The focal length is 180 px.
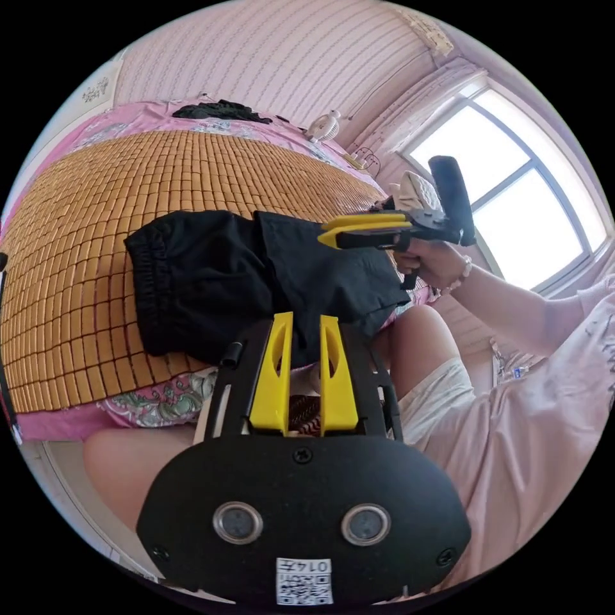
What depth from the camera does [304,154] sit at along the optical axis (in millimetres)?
903

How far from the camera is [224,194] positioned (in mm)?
417

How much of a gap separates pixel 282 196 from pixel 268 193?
0.180ft

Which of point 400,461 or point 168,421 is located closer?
point 400,461

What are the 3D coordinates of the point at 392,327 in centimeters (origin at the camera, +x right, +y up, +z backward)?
(32.1, -5.2, -66.1)

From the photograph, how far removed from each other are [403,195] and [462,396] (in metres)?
0.931

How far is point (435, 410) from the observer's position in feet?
0.992

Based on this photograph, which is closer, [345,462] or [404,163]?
[345,462]

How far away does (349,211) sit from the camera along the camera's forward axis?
801 mm

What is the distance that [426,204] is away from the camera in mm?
716

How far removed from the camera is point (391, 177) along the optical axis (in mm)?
1928

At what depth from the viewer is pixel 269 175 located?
0.579 meters

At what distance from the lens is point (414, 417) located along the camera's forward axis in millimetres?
322

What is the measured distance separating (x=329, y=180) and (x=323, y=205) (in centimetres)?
36.1

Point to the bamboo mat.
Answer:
(159,173)

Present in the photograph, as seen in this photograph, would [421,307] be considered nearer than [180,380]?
No

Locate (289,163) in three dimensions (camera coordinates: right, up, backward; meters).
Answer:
(-0.103, 0.765, -0.721)

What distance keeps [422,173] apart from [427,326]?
2487 mm
